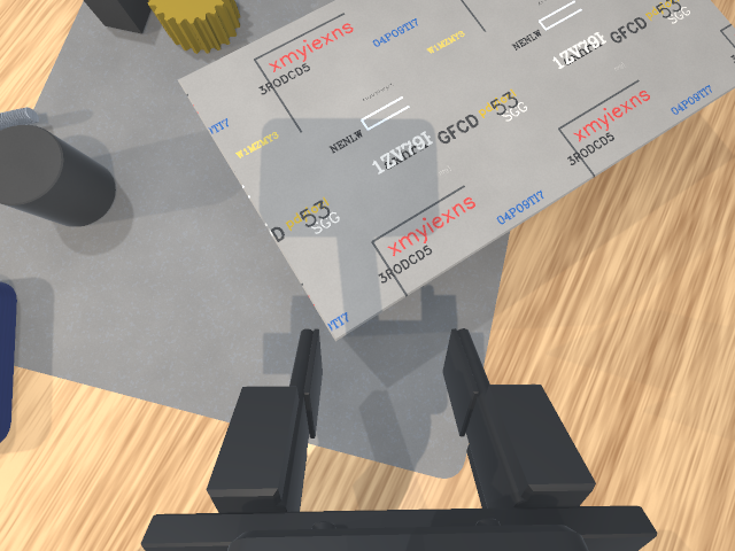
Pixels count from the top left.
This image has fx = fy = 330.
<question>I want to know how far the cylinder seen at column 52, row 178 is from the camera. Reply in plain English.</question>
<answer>The cylinder seen at column 52, row 178 appears at a camera distance of 14.9 cm.</answer>
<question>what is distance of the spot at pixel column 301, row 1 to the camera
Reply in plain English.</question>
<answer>The distance between the lens and the spot at pixel column 301, row 1 is 20.7 cm.</answer>
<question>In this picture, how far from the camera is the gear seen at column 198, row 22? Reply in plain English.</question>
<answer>Looking through the camera, the gear seen at column 198, row 22 is about 18.2 cm away.</answer>
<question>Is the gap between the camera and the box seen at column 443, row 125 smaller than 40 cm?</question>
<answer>yes</answer>
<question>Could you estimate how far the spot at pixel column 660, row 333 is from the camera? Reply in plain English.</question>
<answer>The camera is separated from the spot at pixel column 660, row 333 by 18.2 cm.</answer>
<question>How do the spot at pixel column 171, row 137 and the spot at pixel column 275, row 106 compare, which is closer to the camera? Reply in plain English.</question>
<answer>From the camera's viewpoint, the closer of the spot at pixel column 171, row 137 and the spot at pixel column 275, row 106 is the spot at pixel column 275, row 106.</answer>
